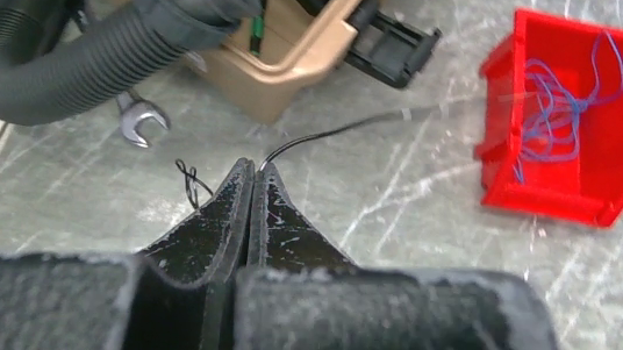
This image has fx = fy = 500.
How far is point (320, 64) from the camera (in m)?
0.326
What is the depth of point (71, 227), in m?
0.450
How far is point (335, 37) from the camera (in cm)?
33.3
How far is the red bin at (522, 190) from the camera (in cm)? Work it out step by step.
Real span: about 18.2 cm
Edge pixels: (545, 215), (582, 22)
Span in pixels = sqrt((582 - 545)^2 + (215 - 22)^2) = 197 px
Depth = focal length * real span / span in pixels = 500 * 18.2 / 197 = 46.2 cm
